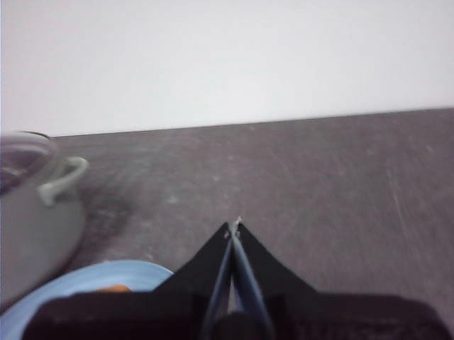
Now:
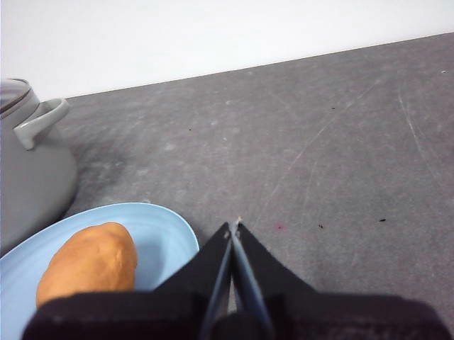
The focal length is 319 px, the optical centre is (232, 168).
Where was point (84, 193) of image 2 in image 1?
[90, 243]
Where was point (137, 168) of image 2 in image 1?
[141, 220]
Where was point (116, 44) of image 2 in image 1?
[130, 92]
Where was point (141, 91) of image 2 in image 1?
[148, 136]
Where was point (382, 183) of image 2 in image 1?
[368, 259]
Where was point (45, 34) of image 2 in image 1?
[63, 78]
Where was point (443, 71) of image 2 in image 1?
[429, 148]
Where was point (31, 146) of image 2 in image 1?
[52, 204]
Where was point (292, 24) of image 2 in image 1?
[293, 89]
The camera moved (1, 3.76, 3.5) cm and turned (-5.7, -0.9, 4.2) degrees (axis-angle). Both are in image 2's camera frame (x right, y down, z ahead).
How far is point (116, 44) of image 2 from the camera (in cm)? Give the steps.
In image 1: (130, 92)
Lens distortion: small
Corrected for the turn = (130, 92) rotated by (5.7, 0.9, -4.2) degrees = (126, 66)
Parallax in y = 66 - 44 = 22 px
Pixels from centre = 66 - 168 = -102 px
Depth = (focal length · move down - pixels from centre · move ahead) / parallax = (319 · 3.76 - (-102) · 3.5) / 22 = (1199.44 - (-357)) / 22 = 1556.44 / 22 = 70.7 cm
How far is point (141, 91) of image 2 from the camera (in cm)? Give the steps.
In image 1: (148, 136)
Lens distortion: small
Corrected for the turn = (148, 136) rotated by (5.7, 0.9, -4.2) degrees = (149, 110)
Parallax in y = 110 - 91 = 19 px
Pixels from centre = 110 - 168 = -58 px
Depth = (focal length · move down - pixels from centre · move ahead) / parallax = (319 · 3.76 - (-58) · 3.5) / 19 = (1199.44 - (-203)) / 19 = 1402.44 / 19 = 73.8 cm
